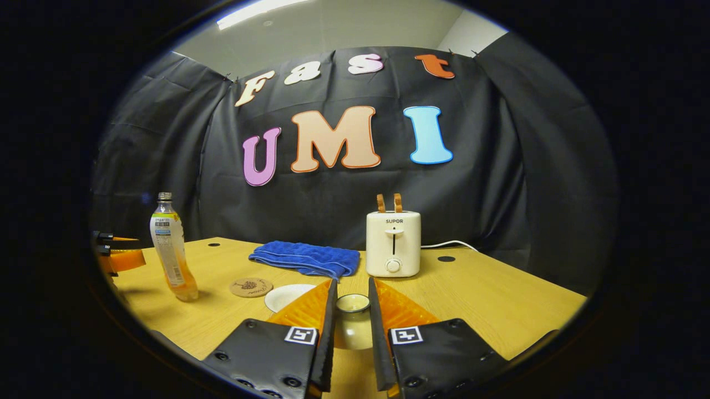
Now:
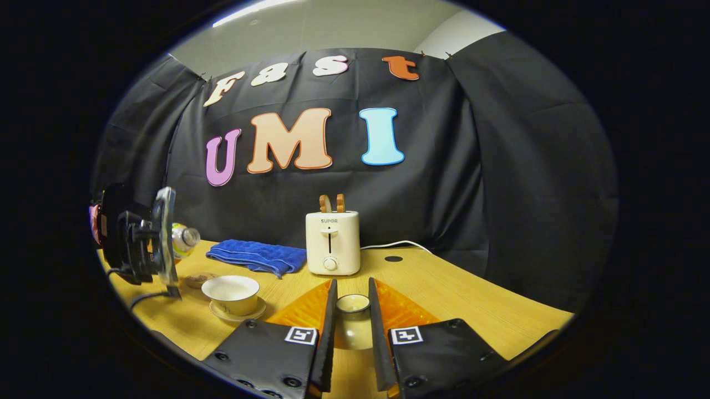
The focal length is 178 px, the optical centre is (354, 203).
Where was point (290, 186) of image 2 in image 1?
[338, 186]
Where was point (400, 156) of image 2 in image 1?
[449, 155]
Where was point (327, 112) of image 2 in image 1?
[371, 110]
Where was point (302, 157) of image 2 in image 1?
[349, 156]
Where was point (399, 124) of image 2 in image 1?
[444, 122]
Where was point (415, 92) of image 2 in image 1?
[454, 90]
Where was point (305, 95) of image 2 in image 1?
[345, 93]
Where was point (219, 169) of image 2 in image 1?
[259, 169]
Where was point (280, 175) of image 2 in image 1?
[326, 175]
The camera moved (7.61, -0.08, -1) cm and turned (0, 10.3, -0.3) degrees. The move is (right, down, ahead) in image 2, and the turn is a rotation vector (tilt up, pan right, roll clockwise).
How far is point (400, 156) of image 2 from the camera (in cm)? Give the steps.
Match in image 1: (449, 155)
Lens distortion: too large to triangulate
Depth ~ 69.9 cm
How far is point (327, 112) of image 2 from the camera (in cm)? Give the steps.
Match in image 1: (371, 110)
Lens distortion: too large to triangulate
Depth ~ 69.8 cm
